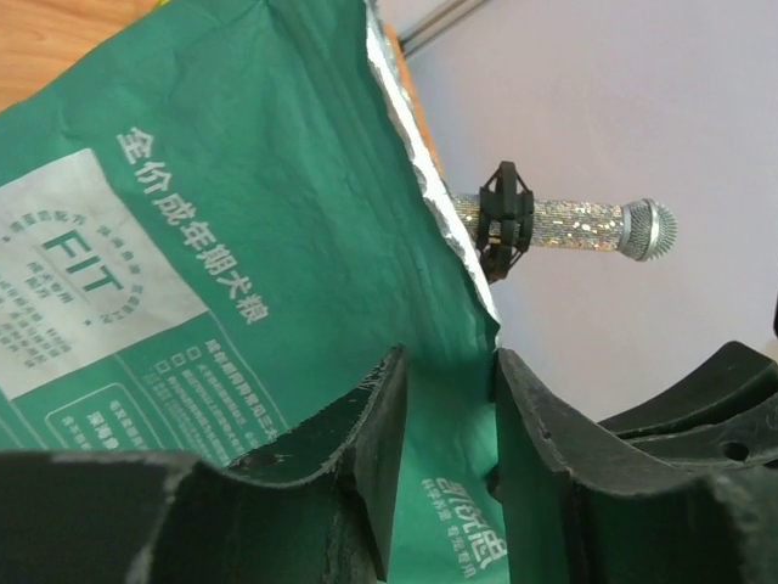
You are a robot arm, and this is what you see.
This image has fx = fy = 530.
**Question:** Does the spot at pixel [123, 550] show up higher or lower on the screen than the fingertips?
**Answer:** Lower

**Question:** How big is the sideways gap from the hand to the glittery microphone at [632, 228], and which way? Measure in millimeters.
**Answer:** Right 143 millimeters

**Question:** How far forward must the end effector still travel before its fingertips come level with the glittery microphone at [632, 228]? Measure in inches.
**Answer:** 8.9 inches

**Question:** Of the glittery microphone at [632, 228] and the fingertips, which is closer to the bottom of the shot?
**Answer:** The fingertips

